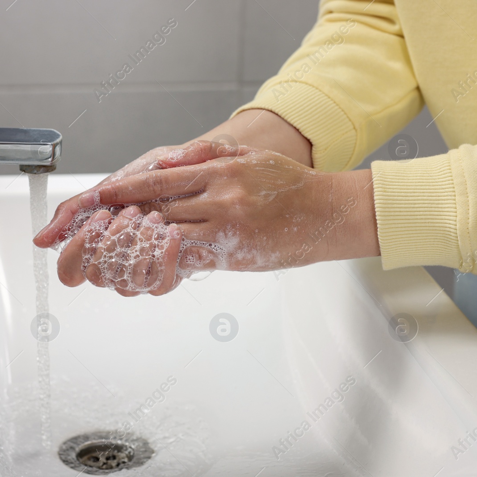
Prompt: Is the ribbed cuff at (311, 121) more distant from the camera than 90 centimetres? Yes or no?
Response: No

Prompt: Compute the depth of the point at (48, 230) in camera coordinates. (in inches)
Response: Roughly 23.0 inches

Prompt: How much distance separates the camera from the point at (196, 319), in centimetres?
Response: Roughly 68.9 centimetres

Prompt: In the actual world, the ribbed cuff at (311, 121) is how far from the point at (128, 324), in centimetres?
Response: Roughly 19.1 centimetres

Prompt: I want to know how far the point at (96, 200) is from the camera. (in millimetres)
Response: Roughly 587 millimetres

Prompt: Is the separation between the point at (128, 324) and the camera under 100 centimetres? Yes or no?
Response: Yes

